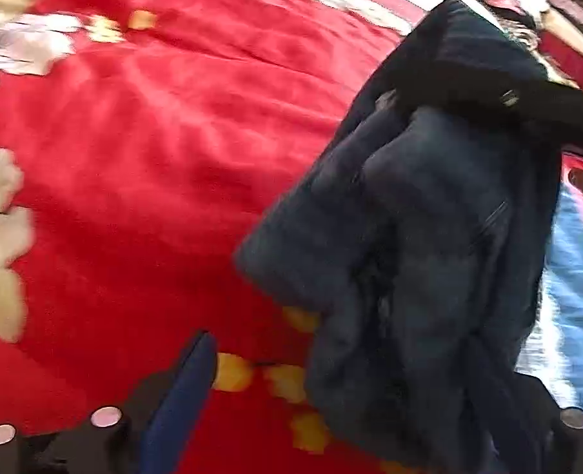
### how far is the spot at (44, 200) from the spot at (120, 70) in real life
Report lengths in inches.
3.8 inches

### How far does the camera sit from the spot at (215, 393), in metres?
0.137 metres

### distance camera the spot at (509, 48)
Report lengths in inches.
4.1 inches

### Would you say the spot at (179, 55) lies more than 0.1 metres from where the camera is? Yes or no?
Yes

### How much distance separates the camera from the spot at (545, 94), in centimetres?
8.9 centimetres

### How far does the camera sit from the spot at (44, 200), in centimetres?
14.0 centimetres

